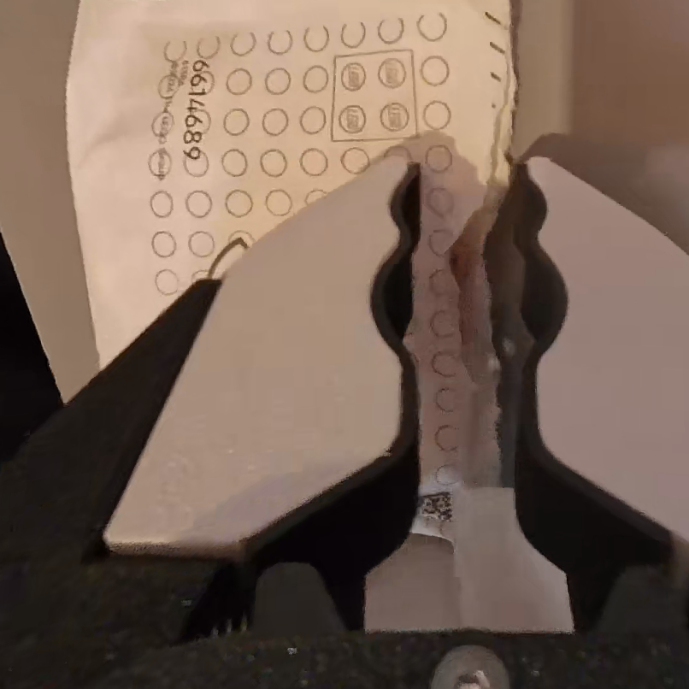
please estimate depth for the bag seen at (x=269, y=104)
Seen from the camera, the bag seen at (x=269, y=104) lies at a depth of 145mm.
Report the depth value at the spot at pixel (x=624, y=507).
The spot at pixel (x=624, y=507) has a depth from the camera of 67mm.
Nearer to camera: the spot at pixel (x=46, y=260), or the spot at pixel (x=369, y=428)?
Comparing the spot at pixel (x=46, y=260) with the spot at pixel (x=369, y=428), the nearer to the camera is the spot at pixel (x=369, y=428).
